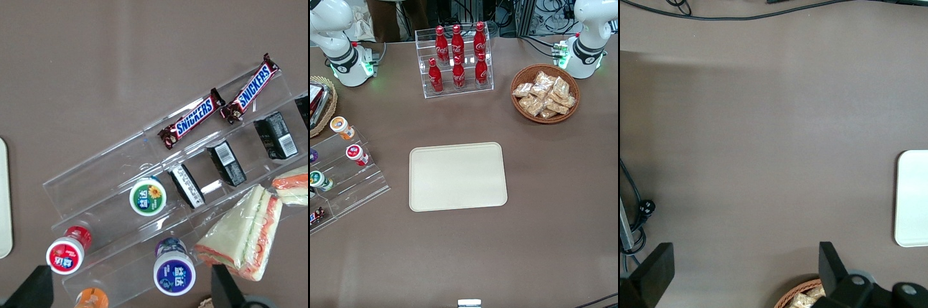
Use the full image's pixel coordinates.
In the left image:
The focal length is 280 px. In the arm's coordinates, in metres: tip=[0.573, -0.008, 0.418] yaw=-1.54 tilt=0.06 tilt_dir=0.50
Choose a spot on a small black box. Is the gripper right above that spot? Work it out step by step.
Small black box: pixel (185, 184)
Where the gripper would land: (150, 195)
Gap right in the image ≈ 0.053 m
Gap up in the image ≈ 0.013 m
Image right, in the arm's axes = (cos(yaw), sin(yaw)) = (cos(-1.54), sin(-1.54)) = (0.031, -1.000)
Image up, in the arm's axes = (-sin(yaw), cos(yaw)) = (1.000, 0.031)
Move = gap right × image right + gap up × image up = 0.053 × (0.031, -1.000) + 0.013 × (1.000, 0.031) = (0.015, -0.053) m
Target = tip + move = (0.573, -0.008) + (0.015, -0.053) = (0.588, -0.061) m
Distance to move = √(0.015² + (-0.053)²) = 0.055 m
Lined up (within 0.02 m)? 0.055 ≥ 0.02, so no
